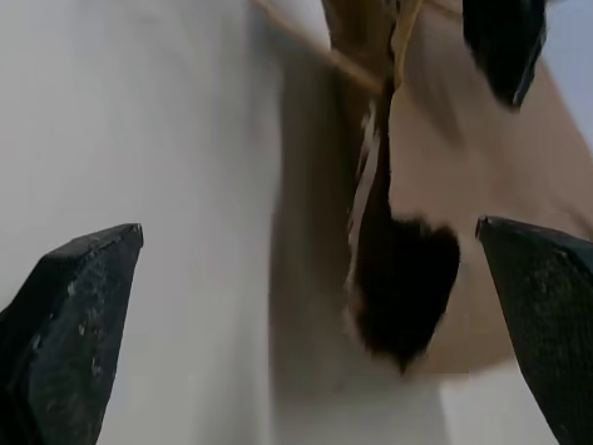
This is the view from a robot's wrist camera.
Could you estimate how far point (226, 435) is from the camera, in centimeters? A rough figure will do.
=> Point (226, 435) lies at roughly 13cm from the camera.
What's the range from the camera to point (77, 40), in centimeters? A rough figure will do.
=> Point (77, 40) sits 15cm from the camera.
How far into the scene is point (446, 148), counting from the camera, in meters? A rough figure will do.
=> In camera coordinates, point (446, 148) has a depth of 0.18m.
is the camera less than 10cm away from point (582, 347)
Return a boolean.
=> true
